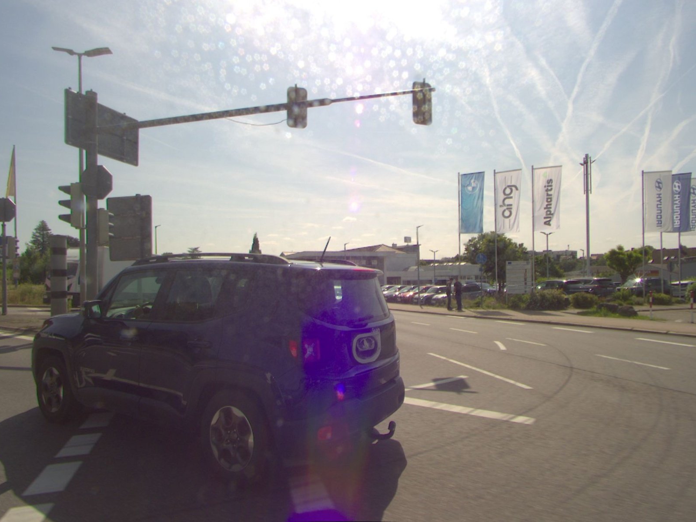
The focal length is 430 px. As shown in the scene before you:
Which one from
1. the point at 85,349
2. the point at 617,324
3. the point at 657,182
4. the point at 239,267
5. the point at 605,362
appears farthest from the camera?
the point at 657,182

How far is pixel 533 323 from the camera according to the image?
17426 millimetres

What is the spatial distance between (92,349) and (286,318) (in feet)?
7.40

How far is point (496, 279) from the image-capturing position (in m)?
25.9

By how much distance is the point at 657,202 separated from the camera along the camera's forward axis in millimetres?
26665

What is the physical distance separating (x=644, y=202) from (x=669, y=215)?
1.55 metres

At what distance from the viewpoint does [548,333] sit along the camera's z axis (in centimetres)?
1360

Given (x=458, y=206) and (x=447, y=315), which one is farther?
(x=458, y=206)

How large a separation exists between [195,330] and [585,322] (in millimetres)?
16855

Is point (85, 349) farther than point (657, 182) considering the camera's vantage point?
No

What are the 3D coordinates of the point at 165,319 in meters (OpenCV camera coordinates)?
(-1.71, 0.53, 3.96)

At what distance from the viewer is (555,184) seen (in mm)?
24894

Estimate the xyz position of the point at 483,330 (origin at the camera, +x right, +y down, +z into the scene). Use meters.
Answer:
(4.63, 2.27, 14.58)

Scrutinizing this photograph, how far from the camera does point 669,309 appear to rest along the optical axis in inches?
954

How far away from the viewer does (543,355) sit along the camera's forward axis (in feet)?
29.6

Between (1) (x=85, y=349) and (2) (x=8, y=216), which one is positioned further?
(2) (x=8, y=216)

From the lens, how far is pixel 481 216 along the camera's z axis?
2586 cm

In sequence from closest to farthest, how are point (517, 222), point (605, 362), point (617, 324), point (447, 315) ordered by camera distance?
point (605, 362) < point (617, 324) < point (447, 315) < point (517, 222)

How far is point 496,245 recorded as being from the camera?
26.0 m

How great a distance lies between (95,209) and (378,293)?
36.2ft

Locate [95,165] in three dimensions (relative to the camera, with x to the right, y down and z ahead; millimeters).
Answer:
(-6823, -2464, 11475)

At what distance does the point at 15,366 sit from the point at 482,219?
23.6m

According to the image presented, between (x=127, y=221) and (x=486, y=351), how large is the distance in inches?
656
